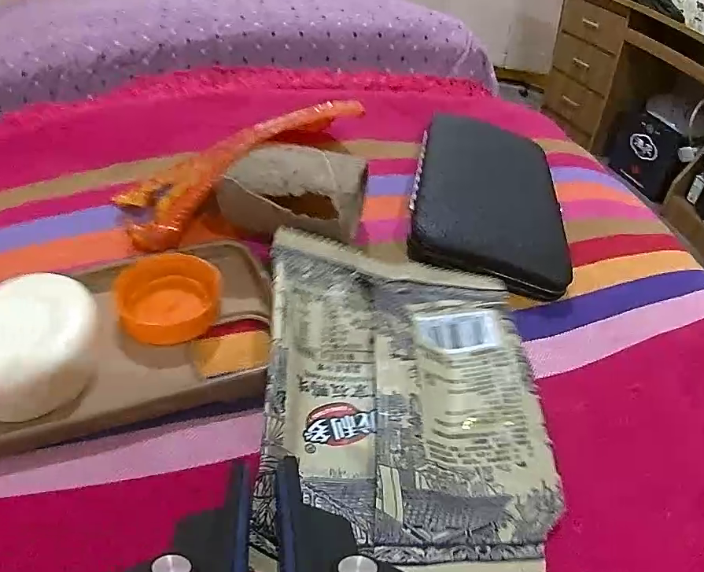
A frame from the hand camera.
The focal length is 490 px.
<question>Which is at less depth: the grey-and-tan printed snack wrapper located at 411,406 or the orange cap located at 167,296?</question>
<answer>the grey-and-tan printed snack wrapper</answer>
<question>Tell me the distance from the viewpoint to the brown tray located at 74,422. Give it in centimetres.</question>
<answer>12.7 centimetres</answer>
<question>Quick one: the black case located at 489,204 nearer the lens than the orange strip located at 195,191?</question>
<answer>no</answer>
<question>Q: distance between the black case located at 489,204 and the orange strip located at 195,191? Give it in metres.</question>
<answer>0.138 metres</answer>
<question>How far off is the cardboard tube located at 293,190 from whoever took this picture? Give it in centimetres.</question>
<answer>18.5 centimetres</answer>
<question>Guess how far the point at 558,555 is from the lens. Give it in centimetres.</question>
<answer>12.1 centimetres</answer>
